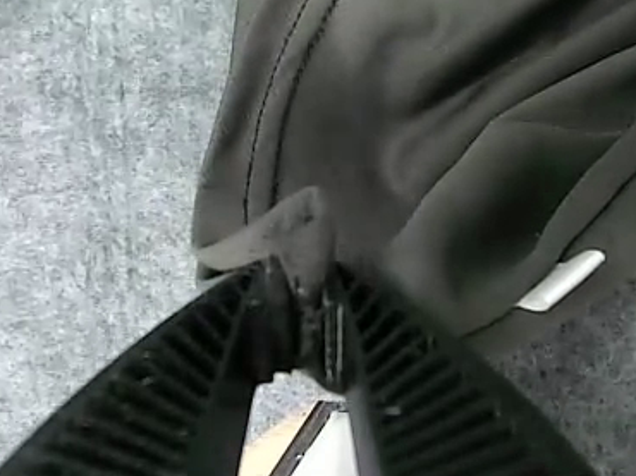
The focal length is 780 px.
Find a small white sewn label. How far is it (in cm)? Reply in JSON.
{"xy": [568, 275], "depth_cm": 18.6}
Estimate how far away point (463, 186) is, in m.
0.180
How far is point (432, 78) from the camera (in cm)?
19.0
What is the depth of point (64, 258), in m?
0.231
